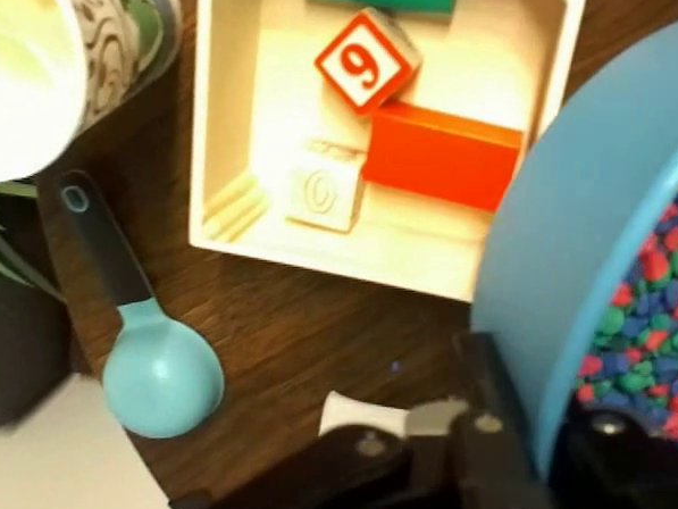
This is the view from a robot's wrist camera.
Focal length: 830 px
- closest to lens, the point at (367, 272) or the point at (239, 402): The point at (367, 272)
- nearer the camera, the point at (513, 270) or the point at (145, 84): The point at (513, 270)
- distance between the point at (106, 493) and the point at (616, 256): 107.8 cm
